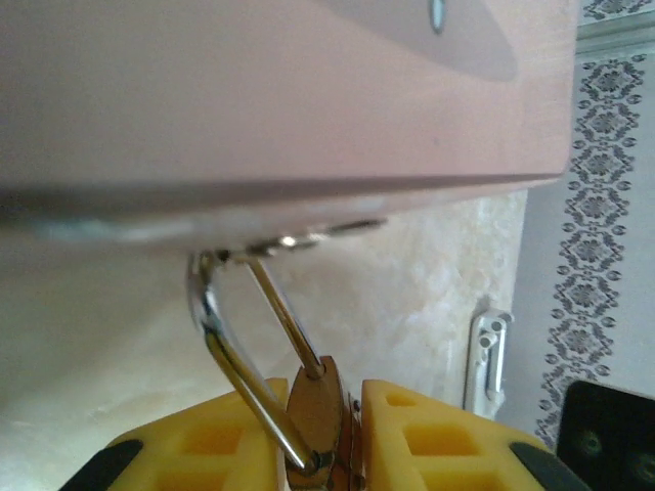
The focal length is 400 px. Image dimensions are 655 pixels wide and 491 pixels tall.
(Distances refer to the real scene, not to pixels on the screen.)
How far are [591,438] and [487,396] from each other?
25.4 cm

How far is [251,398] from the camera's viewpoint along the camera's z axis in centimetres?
6.5

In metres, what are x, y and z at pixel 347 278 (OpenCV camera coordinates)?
(0.013, 0.014, 0.191)

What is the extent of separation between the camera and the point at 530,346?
0.540 metres

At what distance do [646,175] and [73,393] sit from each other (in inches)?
25.28

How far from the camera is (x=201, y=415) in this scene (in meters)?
0.072

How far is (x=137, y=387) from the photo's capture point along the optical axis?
0.364 ft

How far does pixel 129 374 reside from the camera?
10.9cm

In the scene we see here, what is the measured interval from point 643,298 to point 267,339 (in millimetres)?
530

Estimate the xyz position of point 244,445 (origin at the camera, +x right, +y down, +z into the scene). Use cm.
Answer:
(-1.2, 3.1, 6.3)

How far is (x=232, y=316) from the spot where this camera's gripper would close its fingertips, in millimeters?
54

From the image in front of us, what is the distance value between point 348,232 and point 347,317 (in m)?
0.042

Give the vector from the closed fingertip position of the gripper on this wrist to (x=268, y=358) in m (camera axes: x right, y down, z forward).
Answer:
(-0.020, 0.007, 0.058)

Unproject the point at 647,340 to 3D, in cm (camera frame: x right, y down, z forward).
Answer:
(38.8, 10.9, 47.3)

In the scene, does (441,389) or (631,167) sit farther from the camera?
(631,167)

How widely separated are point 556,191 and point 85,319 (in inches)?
24.21

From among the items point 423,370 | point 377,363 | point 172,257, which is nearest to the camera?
point 172,257

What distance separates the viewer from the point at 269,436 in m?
0.066

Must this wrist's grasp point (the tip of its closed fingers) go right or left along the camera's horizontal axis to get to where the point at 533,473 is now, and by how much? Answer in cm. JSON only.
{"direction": "right", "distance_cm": 2.9}

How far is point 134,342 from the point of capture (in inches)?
4.28

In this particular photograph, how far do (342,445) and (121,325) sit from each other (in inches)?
2.56

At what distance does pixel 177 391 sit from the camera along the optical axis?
12.1 cm

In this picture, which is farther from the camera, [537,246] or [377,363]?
[537,246]

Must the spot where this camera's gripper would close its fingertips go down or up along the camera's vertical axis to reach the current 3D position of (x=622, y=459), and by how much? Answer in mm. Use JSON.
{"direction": "down", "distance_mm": 34}

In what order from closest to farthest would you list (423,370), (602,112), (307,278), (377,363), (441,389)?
(307,278) → (377,363) → (423,370) → (441,389) → (602,112)

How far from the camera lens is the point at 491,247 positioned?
39.6 centimetres

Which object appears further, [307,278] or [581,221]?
[581,221]
